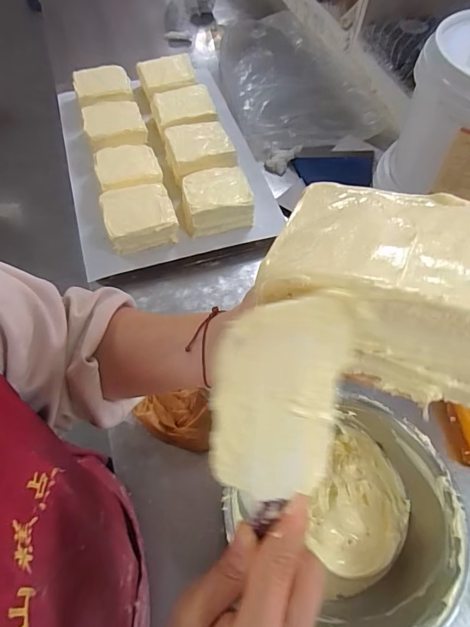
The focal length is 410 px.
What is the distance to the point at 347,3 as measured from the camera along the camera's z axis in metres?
1.103

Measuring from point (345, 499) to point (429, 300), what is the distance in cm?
45.7

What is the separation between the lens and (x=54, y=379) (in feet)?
1.142

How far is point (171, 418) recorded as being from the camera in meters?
0.602

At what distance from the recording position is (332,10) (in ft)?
3.671

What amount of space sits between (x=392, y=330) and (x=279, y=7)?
1.462 metres

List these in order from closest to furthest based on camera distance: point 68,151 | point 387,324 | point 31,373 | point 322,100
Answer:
point 387,324
point 31,373
point 68,151
point 322,100

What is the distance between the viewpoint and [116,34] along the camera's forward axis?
1146 millimetres

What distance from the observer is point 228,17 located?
3.891ft

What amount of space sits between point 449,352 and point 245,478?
12.0 centimetres

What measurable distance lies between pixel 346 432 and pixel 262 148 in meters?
0.647

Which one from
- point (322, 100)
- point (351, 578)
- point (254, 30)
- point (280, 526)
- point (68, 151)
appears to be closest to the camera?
point (280, 526)

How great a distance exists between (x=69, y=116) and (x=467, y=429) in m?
1.016

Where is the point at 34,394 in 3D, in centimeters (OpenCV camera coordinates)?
(-17.1, 6.8, 34.4)

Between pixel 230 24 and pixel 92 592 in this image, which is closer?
pixel 92 592

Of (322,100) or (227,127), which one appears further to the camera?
(322,100)

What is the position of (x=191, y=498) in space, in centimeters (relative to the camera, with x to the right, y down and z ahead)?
(-6.2, 25.3, 58.4)

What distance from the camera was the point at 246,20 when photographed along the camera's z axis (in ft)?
3.857

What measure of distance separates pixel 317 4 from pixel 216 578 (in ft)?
4.585

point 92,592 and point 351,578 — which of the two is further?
point 351,578

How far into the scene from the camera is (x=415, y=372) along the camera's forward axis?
22.1 cm

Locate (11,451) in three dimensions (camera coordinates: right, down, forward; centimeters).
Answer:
(-15.8, 9.6, 28.7)

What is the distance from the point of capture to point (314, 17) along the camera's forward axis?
3.826ft
